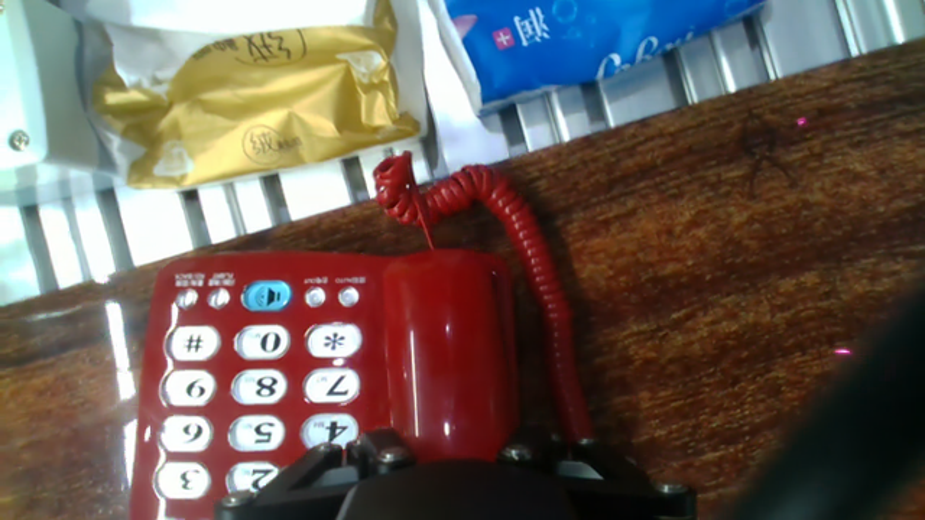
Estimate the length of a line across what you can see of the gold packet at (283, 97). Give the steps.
Real size ≈ 12.4 cm
Edges: (122, 138), (393, 70)
Size in pixels = sqrt((393 - 122)^2 + (138 - 70)^2) = 279 px
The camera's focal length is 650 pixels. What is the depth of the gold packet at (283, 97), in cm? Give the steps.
Depth = focal length * real size / size in pixels = 650 * 12.4 / 279 = 28.9 cm
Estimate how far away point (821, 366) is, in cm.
30.1
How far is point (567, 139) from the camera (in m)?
0.310
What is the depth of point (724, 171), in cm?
30.3
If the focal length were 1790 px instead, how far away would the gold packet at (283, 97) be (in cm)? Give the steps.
Depth = focal length * real size / size in pixels = 1790 * 12.4 / 279 = 79.6 cm
